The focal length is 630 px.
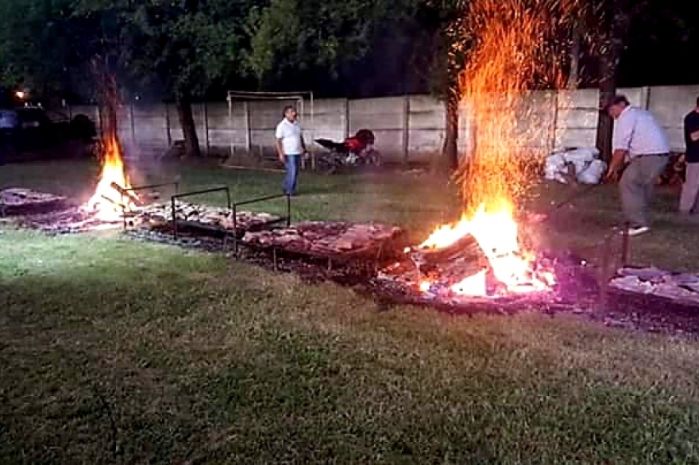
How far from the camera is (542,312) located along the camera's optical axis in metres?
4.92

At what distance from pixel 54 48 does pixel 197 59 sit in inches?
205

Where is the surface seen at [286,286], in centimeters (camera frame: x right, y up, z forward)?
(-57, -49, 573)

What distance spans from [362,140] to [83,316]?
1160cm

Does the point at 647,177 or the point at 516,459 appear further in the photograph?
the point at 647,177

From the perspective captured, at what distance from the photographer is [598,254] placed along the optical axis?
6266 mm

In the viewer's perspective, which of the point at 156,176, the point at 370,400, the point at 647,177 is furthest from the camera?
the point at 156,176

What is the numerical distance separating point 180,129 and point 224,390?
19046 mm

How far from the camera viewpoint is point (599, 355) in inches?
163

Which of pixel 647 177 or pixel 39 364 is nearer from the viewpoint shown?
pixel 39 364

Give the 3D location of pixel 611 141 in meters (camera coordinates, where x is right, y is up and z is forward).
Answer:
(5.37, 1.87, 13.01)

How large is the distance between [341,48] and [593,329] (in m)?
10.9

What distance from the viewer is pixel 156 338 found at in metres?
4.59

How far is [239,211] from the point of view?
8.96 m

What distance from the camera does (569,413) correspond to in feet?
11.3

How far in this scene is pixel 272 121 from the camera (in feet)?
61.5

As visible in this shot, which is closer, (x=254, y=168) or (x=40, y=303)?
(x=40, y=303)

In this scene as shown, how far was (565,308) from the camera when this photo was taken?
4977mm

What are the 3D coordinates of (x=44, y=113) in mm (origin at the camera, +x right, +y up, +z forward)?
(-11353, 4444, 23578)

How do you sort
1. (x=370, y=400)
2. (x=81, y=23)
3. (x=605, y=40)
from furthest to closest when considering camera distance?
1. (x=81, y=23)
2. (x=605, y=40)
3. (x=370, y=400)

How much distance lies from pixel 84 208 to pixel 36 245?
8.71ft

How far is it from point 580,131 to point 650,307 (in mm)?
9420

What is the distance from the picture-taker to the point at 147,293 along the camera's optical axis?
562 cm
